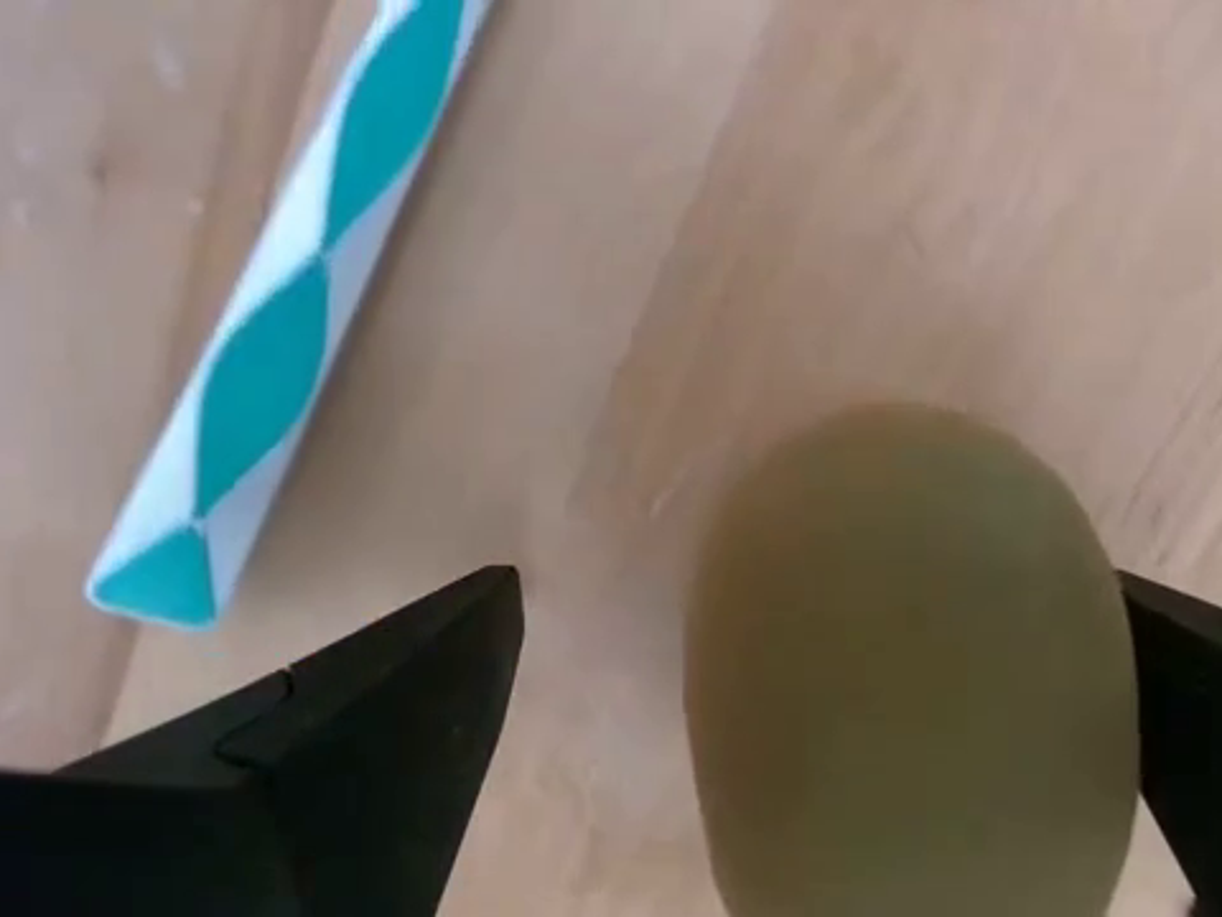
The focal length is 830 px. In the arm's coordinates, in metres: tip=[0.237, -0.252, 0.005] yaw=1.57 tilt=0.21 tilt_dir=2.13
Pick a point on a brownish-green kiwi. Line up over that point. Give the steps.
Brownish-green kiwi: pixel (910, 648)
Where the gripper would land: (805, 609)
Offset right in the picture ~ 0.004 m
Offset up in the picture ~ 0.006 m (measured parallel to the ground, though from here the point appears below the landing spot)
Picture right, in the arm's axes = (cos(yaw), sin(yaw)) = (cos(1.57), sin(1.57)) = (0.001, 1.000)
Picture up, in the arm's axes = (-sin(yaw), cos(yaw)) = (-1.000, 0.001)
Move = offset right * picture right + offset up * picture up = 0.004 * (0.001, 1.000) + 0.006 * (-1.000, 0.001) = (-0.006, 0.004) m
New position = tip + move = (0.237, -0.252) + (-0.006, 0.004) = (0.231, -0.248) m
Length of the move = sqrt((-0.006)**2 + 0.004**2) = 0.007 m
Lined up already (within 0.02 m)? 0.007 < 0.02, so yes
